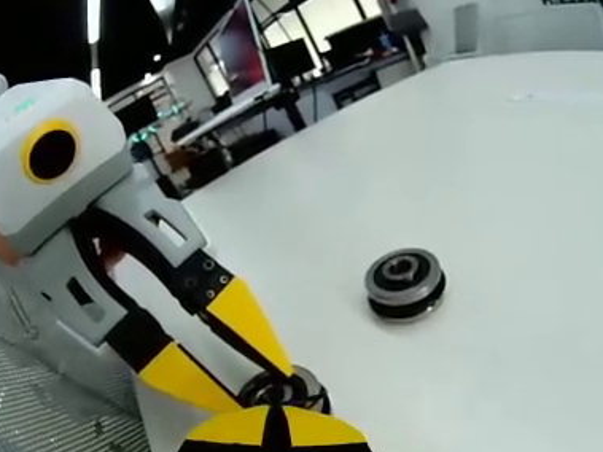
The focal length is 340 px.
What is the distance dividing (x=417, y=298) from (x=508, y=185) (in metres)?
0.15

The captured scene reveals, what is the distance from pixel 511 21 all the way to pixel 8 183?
2321 millimetres

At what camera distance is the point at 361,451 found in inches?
2.76

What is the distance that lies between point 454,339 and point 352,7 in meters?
3.65

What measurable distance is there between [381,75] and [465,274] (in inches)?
87.83

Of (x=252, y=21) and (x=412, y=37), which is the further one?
(x=412, y=37)

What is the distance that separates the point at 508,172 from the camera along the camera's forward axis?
246mm

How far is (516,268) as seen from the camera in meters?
0.16

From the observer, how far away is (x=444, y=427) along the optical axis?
106mm

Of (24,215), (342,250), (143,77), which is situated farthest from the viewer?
(143,77)

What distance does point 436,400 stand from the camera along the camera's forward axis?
4.64 inches

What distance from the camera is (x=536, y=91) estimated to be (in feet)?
1.33

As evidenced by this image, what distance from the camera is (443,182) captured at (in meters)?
0.28

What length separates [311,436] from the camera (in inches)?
3.12

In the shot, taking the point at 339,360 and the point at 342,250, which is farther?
the point at 342,250

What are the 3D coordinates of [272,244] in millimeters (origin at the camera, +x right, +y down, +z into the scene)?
(-25, 16, 299)

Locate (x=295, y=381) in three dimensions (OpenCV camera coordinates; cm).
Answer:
(-0.2, 6.6, 13.4)
